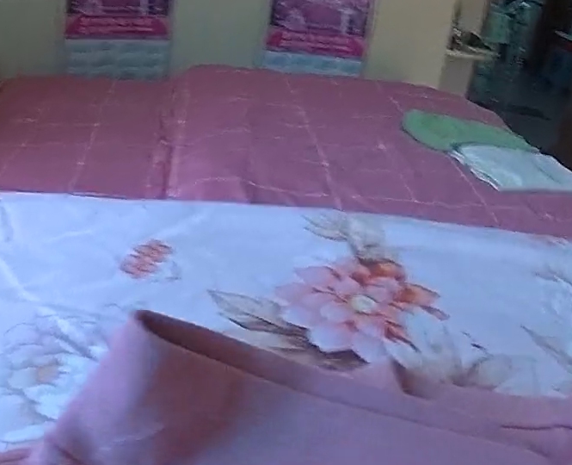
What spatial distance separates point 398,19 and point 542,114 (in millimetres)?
2114

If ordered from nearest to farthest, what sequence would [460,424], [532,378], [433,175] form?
[460,424] < [532,378] < [433,175]

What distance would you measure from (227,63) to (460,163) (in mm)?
1287

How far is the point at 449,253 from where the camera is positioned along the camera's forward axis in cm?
41.4

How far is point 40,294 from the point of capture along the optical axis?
1.044 ft

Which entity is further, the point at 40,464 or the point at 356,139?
the point at 356,139

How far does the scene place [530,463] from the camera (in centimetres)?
24.0

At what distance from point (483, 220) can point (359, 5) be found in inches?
60.79

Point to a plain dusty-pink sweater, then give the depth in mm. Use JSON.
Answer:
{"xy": [378, 462], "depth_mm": 227}

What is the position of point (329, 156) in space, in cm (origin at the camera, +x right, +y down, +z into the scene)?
(8.7, -15.4, 128.2)

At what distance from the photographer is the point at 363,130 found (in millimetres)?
1481

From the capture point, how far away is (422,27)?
2.46 meters

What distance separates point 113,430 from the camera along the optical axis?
20.9 cm

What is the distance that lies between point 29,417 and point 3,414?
12mm

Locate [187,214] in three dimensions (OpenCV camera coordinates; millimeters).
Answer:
(-63, -12, 411)

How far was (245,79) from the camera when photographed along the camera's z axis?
177.1 centimetres

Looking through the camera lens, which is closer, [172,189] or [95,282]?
[95,282]

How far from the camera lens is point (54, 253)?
13.91 inches
